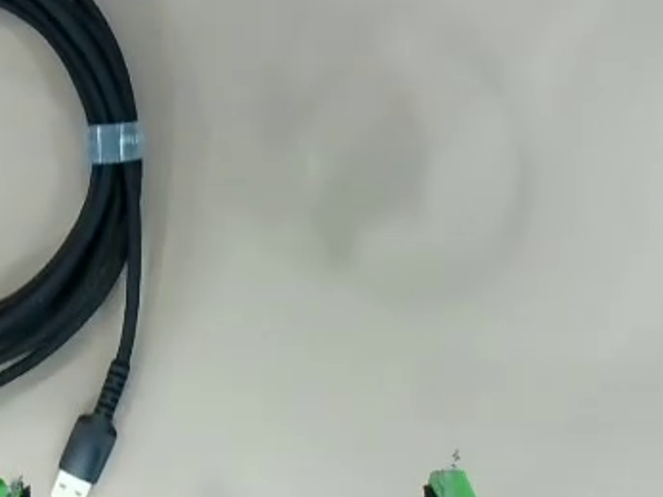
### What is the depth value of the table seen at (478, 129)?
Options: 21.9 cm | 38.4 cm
21.9 cm

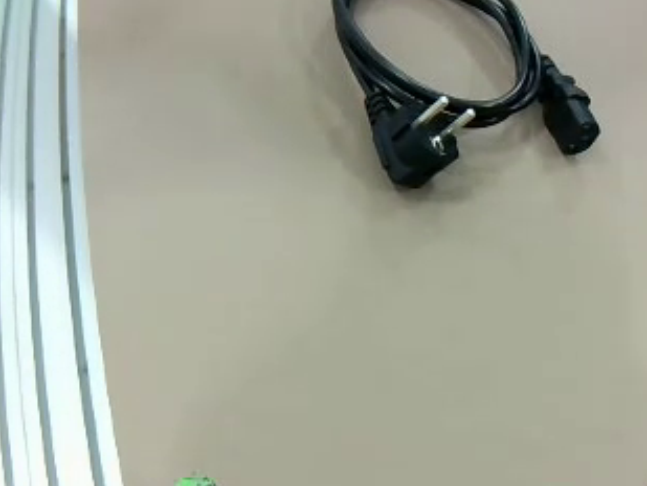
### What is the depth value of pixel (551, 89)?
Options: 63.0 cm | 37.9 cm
37.9 cm

